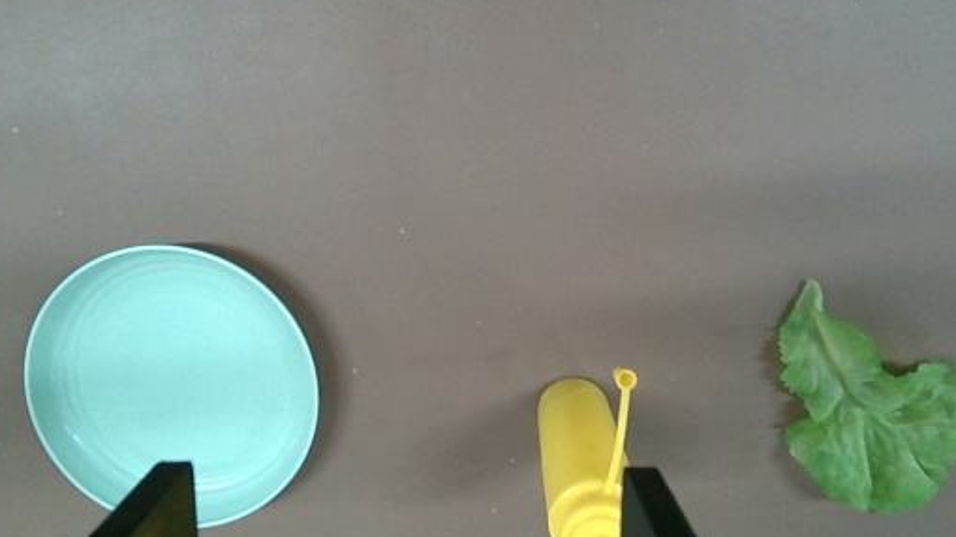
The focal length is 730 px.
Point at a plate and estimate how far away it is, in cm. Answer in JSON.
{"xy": [164, 355], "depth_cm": 49.3}
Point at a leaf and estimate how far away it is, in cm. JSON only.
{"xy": [881, 436], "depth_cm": 47.2}
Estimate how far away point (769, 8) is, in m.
0.440
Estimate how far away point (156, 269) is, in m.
0.477
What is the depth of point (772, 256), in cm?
46.7
